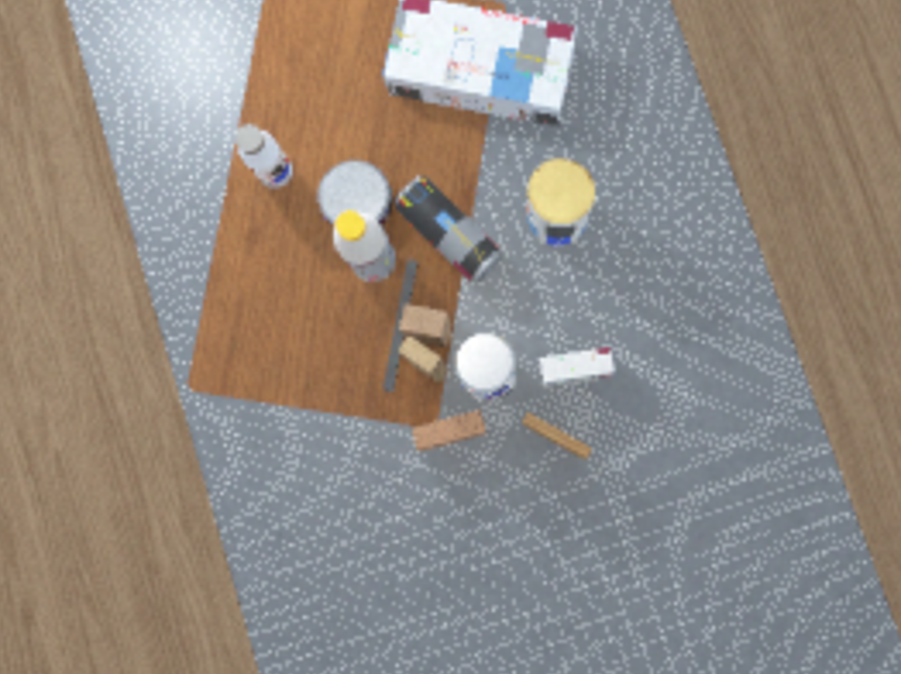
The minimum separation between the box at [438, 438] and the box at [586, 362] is 78 millimeters.
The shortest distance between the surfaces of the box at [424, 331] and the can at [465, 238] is 51 millimeters.
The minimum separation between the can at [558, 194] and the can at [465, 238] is 45 millimeters.
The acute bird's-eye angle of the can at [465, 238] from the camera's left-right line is 45°.
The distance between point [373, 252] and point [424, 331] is 103 millimeters.
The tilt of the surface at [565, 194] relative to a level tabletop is 1°.
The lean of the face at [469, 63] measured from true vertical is 90°.
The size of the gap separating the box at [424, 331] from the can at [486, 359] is 25 millimeters.
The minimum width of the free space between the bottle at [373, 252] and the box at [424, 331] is 56 millimeters.
